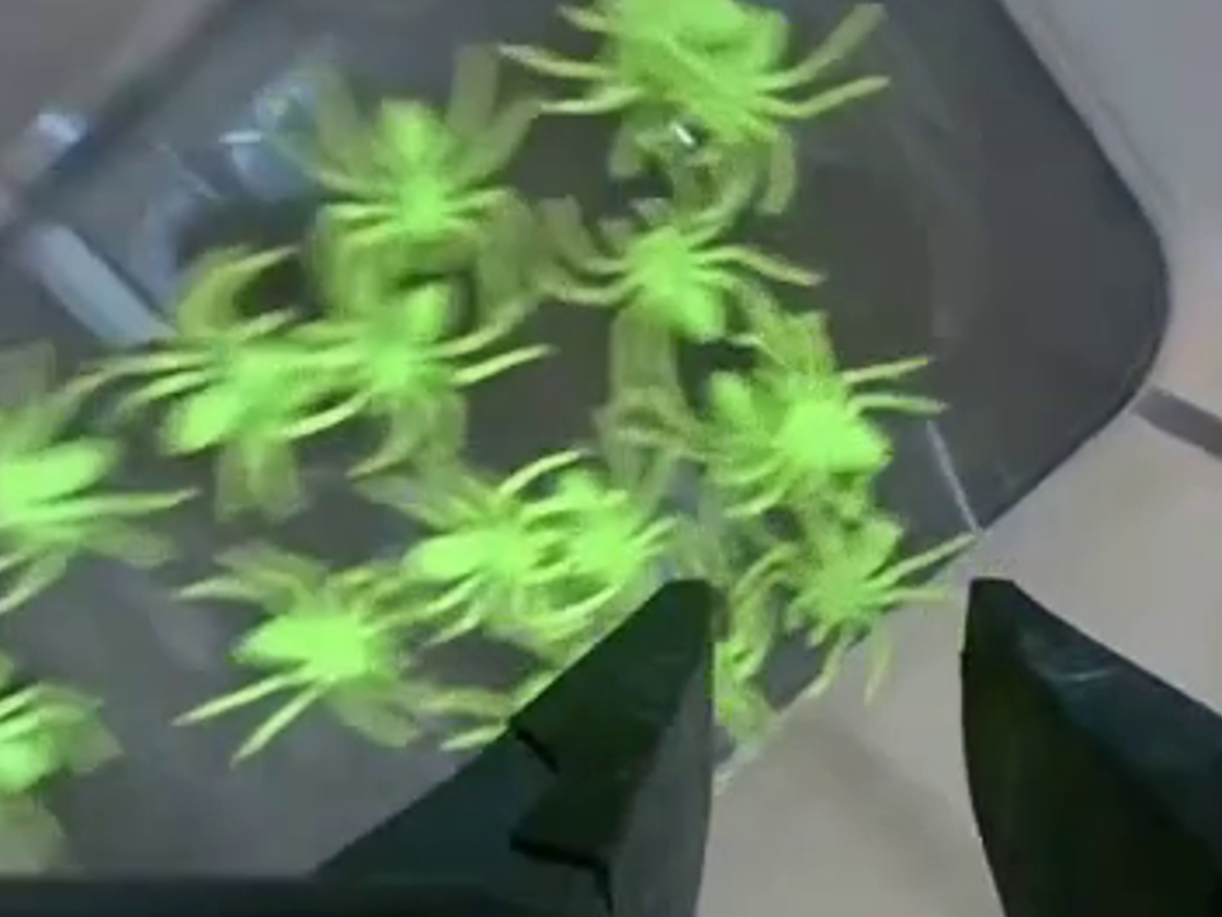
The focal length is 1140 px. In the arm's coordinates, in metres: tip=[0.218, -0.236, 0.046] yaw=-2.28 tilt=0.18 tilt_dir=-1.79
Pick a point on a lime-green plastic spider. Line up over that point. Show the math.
Lime-green plastic spider: at (22, 474)
Going straight down, the gripper lands at: (779, 497)
Gap right in the picture ≈ -0.094 m
Gap up in the picture ≈ 0.009 m
Picture right, in the arm's axes = (cos(yaw), sin(yaw)) = (cos(-2.28), sin(-2.28)) = (-0.651, -0.759)
Picture up, in the arm's axes = (-sin(yaw), cos(yaw)) = (0.759, -0.651)
Move = gap right × picture right + gap up × picture up = -0.094 × (-0.651, -0.759) + 0.009 × (0.759, -0.651) = (0.068, 0.065) m
Target = tip + move = (0.218, -0.236) + (0.068, 0.065) = (0.286, -0.171) m
Distance to move = √(0.068² + 0.065²) = 0.094 m
Lined up before moving (within 0.02 m)? 0.094 ≥ 0.02, so no
